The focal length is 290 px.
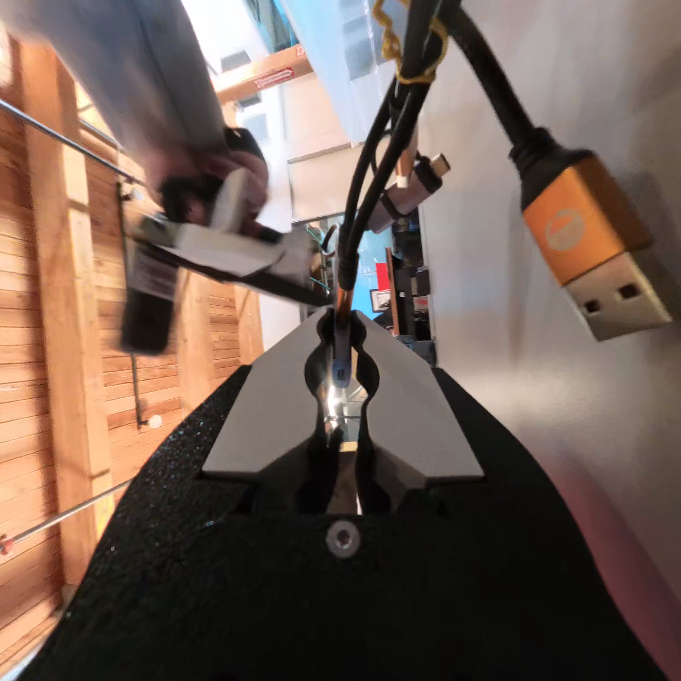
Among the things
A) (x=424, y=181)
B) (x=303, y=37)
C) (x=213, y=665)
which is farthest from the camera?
(x=303, y=37)

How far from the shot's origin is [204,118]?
0.633ft

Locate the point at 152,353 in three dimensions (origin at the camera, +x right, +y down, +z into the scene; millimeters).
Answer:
(-151, 10, 230)

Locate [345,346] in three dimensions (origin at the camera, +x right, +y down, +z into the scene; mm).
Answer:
(2, 3, 126)

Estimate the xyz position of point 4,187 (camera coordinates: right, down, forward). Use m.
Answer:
(-2.381, -1.083, 2.027)

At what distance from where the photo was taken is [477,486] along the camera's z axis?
2.46 inches

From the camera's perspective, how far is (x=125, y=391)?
8.869ft

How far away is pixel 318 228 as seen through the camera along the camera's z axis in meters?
4.410

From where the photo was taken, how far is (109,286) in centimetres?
263.9

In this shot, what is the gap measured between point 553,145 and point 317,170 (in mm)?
4963

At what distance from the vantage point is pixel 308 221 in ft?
14.222

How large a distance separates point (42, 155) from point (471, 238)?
10.733ft

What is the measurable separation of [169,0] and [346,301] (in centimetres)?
21.0

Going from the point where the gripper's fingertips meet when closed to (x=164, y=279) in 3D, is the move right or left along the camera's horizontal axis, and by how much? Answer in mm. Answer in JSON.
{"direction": "left", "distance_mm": 147}

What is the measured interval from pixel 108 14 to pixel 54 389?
2.874m

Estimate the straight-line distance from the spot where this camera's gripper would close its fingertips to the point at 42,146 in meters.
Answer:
3.268

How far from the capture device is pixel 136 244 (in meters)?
0.221

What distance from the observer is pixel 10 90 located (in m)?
2.103

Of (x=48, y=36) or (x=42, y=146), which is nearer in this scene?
(x=48, y=36)

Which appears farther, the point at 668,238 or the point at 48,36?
the point at 48,36

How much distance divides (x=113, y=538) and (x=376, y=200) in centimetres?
10.3

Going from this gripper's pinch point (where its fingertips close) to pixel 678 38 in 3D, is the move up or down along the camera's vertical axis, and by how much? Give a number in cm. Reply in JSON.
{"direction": "up", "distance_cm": 2.8}

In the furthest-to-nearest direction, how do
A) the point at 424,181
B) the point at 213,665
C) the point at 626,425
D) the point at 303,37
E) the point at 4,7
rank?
the point at 303,37 > the point at 4,7 > the point at 424,181 > the point at 626,425 > the point at 213,665

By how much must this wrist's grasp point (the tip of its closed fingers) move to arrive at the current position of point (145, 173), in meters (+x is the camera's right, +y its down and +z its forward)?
(-0.132, -0.098, 0.041)

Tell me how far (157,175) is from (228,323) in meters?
4.392

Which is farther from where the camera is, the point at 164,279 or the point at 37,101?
the point at 37,101

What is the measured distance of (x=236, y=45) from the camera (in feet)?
12.724
